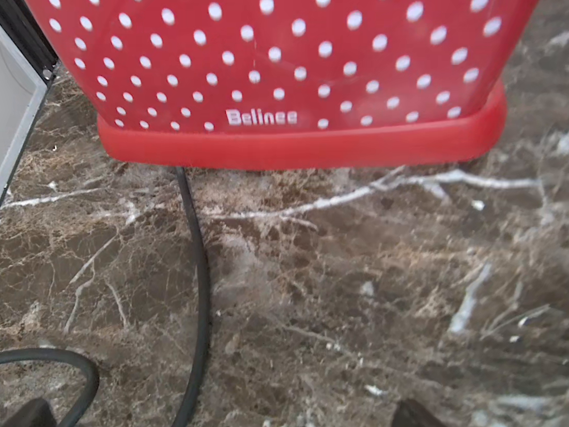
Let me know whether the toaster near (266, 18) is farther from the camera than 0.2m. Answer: Nope
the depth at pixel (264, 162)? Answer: 0.24m
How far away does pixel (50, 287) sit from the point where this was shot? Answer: 0.22m
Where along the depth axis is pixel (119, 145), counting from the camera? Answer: 0.25m
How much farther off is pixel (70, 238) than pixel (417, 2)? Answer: 0.08m
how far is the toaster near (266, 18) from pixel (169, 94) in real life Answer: 0.07m
